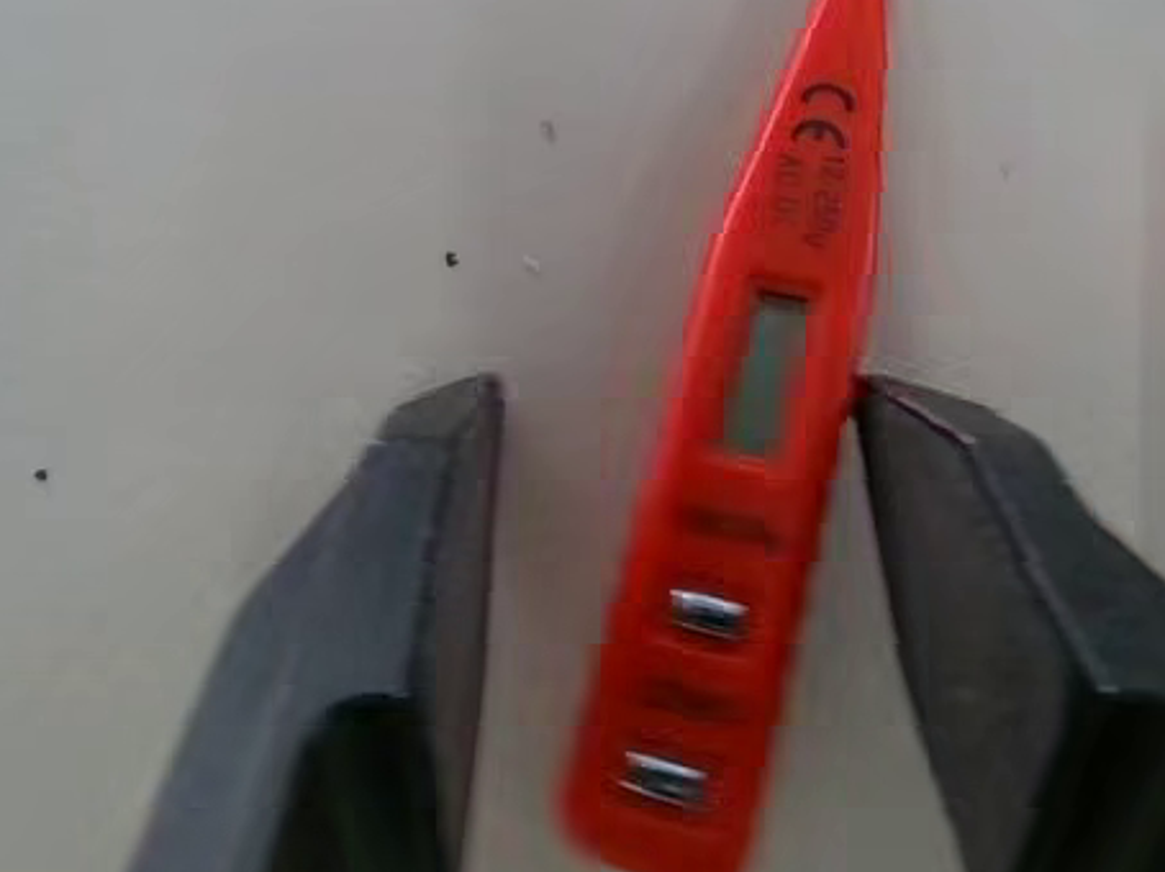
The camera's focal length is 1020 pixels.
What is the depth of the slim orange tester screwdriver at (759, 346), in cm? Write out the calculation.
Actual size ≈ 1.7 cm
Edges: (687, 329), (856, 369)
Size in the image = √((856 - 687)² + (369 - 329)²) = 174 px
Depth = focal length · actual size / size in the image = 1020 · 1.7 / 174 = 10.0 cm
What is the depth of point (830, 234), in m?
0.102
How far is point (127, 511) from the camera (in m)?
0.099
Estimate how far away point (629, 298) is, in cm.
10.5
